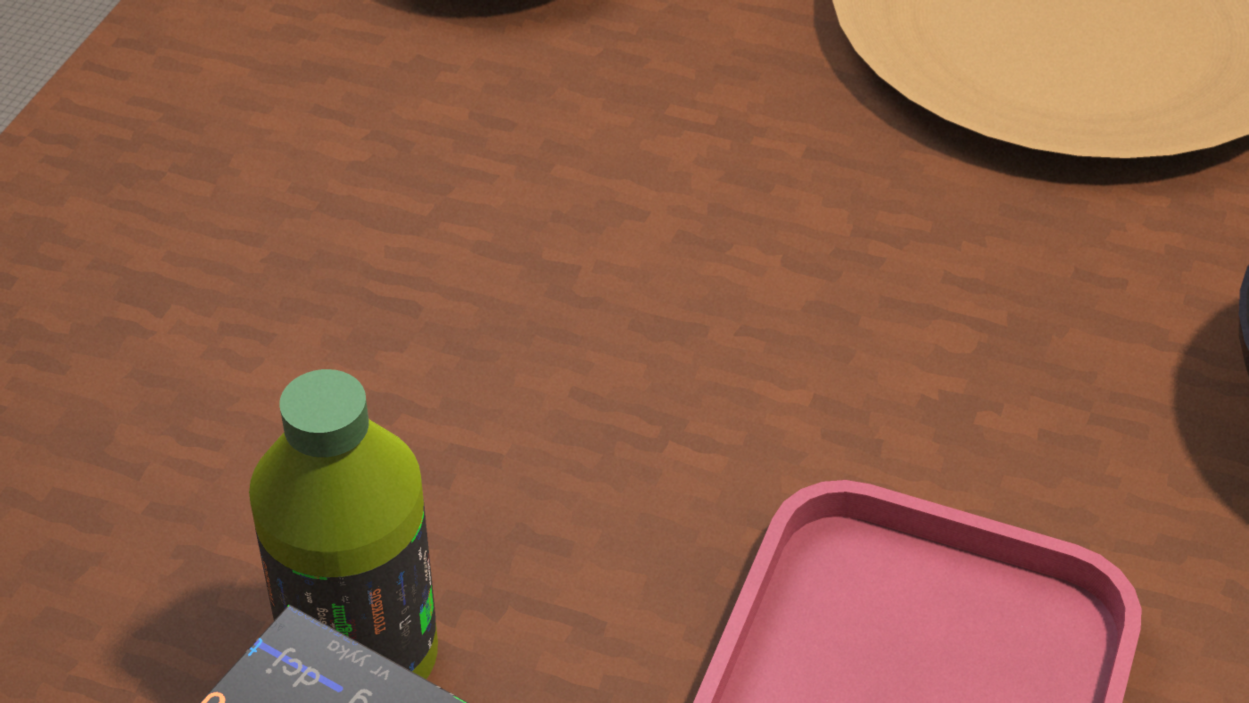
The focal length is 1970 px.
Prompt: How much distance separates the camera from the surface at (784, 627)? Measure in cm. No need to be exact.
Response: 80 cm

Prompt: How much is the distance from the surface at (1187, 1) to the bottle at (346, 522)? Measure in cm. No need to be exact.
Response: 63 cm

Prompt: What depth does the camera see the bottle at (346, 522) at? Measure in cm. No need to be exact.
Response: 70 cm

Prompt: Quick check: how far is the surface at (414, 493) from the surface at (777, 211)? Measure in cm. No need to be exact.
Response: 33 cm

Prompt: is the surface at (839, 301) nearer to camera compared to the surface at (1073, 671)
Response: no

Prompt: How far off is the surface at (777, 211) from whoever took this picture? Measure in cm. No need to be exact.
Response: 98 cm

